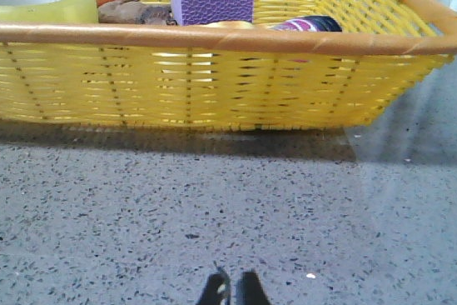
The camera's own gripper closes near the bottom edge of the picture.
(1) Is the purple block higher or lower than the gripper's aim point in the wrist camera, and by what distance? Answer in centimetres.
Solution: 8.9 centimetres up
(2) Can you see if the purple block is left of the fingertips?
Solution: yes
